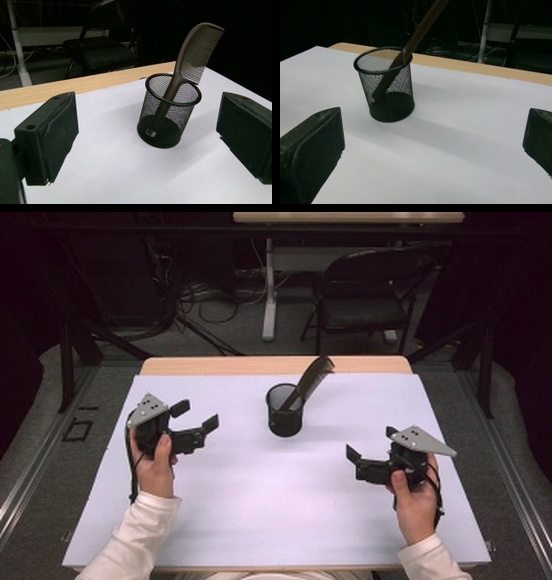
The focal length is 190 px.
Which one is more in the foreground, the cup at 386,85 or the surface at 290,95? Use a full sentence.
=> Checking the cup at 386,85 against the surface at 290,95, the one with less depth is the cup at 386,85.
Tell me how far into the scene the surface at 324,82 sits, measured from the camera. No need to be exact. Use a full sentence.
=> The range from the camera to the surface at 324,82 is 432 mm.
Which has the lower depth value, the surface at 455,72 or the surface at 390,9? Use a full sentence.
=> Weighing the surface at 455,72 against the surface at 390,9 for camera distance, the nearer is the surface at 455,72.
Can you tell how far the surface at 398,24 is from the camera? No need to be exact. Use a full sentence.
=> The distance from the camera to the surface at 398,24 comes out to 1607 mm.
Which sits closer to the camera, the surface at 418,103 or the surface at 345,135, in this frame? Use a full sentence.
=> Between the surface at 418,103 and the surface at 345,135, the one that comes first in depth is the surface at 345,135.
